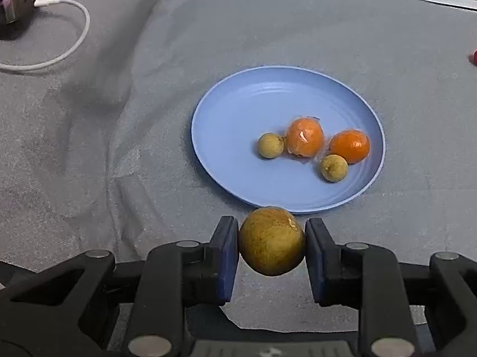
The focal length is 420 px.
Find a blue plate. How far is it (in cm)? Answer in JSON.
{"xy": [250, 103], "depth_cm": 46.2}
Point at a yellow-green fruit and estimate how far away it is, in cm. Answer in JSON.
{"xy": [272, 238], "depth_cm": 12.7}
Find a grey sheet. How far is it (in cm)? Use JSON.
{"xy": [30, 171], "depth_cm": 24.2}
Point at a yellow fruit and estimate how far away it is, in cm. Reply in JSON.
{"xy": [272, 145], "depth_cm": 40.5}
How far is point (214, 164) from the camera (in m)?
0.398
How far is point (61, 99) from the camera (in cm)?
28.9
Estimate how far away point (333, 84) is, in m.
0.476
